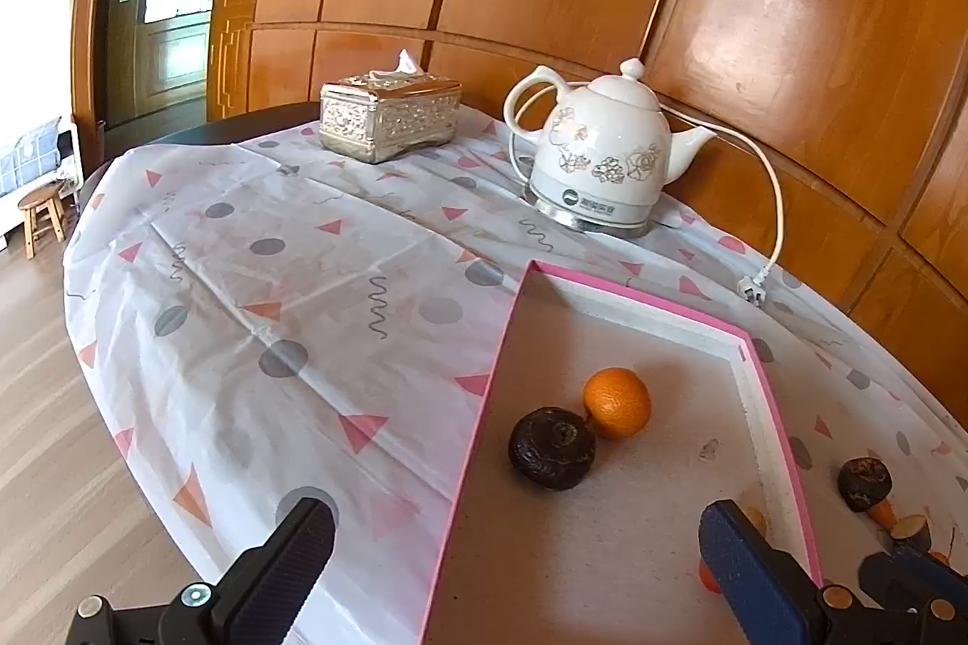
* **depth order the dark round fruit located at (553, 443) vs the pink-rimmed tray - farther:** The dark round fruit.
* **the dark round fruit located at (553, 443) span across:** 4.0 centimetres.
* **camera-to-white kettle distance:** 38.9 centimetres.
